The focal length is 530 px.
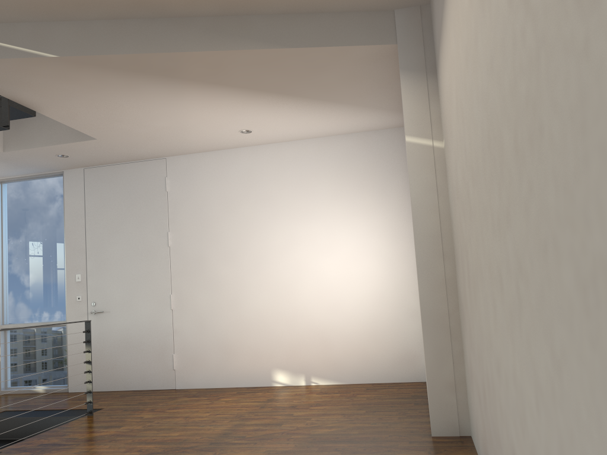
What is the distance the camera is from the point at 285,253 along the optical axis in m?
4.75

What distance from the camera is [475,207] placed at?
176 centimetres

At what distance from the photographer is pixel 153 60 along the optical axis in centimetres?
303

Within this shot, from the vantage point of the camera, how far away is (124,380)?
497 centimetres

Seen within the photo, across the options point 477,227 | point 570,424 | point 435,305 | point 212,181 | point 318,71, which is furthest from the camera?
point 212,181

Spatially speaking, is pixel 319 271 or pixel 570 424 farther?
pixel 319 271

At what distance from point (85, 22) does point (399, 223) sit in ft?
9.26

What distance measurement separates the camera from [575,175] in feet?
2.24

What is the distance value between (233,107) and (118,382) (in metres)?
2.86

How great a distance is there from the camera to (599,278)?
2.06 feet

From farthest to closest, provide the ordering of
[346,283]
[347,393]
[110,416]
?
[346,283], [347,393], [110,416]

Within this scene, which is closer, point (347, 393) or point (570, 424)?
point (570, 424)

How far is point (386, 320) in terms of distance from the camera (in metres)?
4.51

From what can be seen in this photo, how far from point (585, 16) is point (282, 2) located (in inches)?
101

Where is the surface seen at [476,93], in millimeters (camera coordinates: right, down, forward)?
(493, -421, 1494)

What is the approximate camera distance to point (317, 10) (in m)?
3.00

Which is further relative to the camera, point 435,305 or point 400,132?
point 400,132

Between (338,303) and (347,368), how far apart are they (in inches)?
22.4

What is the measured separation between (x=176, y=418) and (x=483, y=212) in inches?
112

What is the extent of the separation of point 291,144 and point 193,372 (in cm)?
229

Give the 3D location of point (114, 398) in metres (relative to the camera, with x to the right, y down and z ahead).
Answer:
(-1.65, 1.38, 4.60)

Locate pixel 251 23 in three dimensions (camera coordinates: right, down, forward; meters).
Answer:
(-0.30, -1.24, 2.99)

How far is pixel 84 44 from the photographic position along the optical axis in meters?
2.92
